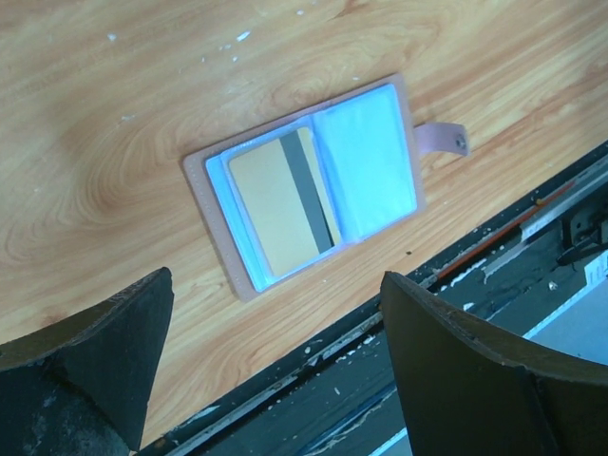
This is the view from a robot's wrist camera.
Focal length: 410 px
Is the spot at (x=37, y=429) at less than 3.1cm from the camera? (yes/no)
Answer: no
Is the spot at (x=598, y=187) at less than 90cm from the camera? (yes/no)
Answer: yes
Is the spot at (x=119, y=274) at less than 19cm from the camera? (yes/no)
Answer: no
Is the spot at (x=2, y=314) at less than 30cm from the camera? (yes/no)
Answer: yes
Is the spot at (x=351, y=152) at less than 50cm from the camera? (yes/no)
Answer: yes
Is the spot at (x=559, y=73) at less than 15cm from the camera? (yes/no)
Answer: no
